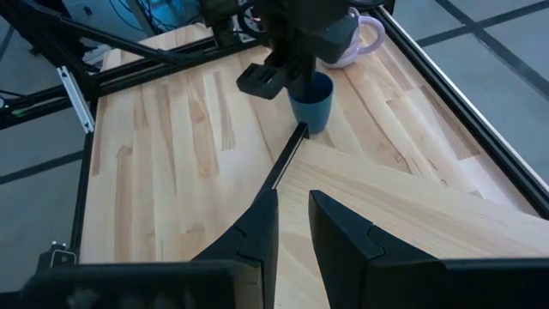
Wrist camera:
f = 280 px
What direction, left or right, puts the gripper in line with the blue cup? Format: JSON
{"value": "right"}
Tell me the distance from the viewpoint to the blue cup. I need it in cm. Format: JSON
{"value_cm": 44.7}
